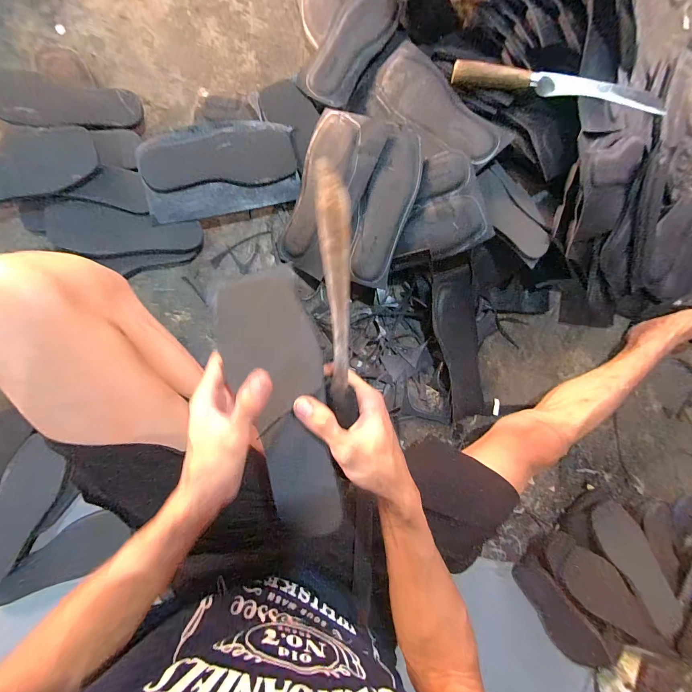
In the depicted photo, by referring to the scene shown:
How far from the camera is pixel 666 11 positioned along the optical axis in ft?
2.55

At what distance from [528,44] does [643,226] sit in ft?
1.35

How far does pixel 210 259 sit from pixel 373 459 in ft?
1.66

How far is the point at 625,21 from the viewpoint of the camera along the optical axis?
512 mm

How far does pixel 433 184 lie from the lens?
56.8 centimetres

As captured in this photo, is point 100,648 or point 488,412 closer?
point 100,648

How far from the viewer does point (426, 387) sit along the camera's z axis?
2.148ft

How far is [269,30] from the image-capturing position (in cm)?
63.7

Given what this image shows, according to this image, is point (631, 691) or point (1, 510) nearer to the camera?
point (1, 510)

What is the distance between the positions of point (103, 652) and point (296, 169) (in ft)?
2.26

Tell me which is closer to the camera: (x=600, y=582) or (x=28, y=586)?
(x=28, y=586)

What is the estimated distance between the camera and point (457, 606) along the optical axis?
353 mm

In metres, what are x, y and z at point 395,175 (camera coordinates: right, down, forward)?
(0.086, -0.298, 0.564)

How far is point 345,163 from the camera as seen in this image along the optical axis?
1.867ft

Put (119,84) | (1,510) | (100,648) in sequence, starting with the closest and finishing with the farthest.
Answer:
1. (100,648)
2. (1,510)
3. (119,84)

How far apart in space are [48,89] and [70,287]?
1.781ft

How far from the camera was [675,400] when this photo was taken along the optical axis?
813 millimetres

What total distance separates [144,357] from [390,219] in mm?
449

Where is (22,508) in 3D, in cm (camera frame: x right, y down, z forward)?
(-52.6, 26.4, 52.3)

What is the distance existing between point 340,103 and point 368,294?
348 mm

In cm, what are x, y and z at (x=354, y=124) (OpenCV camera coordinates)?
(1.4, -38.2, 55.6)

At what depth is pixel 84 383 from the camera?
302 millimetres

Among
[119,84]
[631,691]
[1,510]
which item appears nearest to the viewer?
[1,510]
